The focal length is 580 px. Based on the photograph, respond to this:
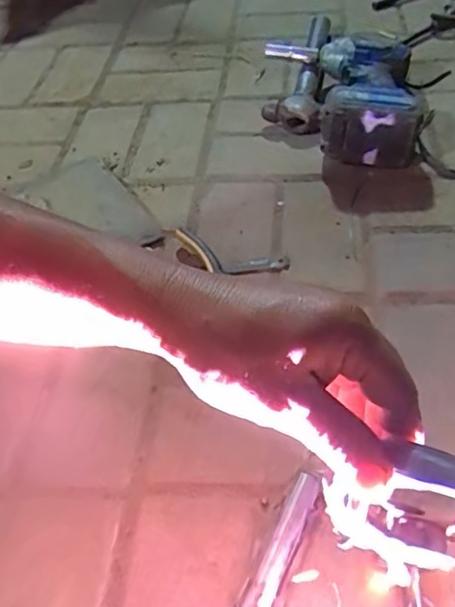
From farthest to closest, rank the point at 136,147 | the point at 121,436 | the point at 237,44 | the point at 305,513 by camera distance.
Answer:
the point at 237,44 → the point at 136,147 → the point at 121,436 → the point at 305,513

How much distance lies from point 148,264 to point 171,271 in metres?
0.01

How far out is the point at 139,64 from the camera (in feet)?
3.07

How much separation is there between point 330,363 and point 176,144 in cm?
59.5

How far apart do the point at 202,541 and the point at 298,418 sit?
0.23 metres

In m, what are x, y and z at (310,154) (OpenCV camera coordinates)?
(0.105, -0.188, 0.711)

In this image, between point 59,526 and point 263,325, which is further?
point 59,526

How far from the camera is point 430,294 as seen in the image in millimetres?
555

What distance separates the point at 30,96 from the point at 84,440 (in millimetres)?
609

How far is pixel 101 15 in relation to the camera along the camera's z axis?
1.10 metres

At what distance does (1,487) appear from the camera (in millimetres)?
476

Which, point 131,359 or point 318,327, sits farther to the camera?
point 131,359

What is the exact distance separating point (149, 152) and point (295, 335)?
0.58 m

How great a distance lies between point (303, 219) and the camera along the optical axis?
654mm

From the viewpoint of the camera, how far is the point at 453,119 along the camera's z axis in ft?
2.46

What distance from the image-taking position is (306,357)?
0.23 metres

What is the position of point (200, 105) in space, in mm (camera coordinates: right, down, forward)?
(-38, -291, 830)

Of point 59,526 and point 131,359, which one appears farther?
point 131,359

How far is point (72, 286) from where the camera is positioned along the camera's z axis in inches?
10.08

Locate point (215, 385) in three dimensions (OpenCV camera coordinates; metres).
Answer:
(-0.005, 0.034, 0.246)

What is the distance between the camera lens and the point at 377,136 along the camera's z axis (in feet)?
2.16

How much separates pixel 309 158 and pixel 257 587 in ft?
1.62

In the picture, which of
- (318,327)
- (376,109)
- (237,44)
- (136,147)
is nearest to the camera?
(318,327)
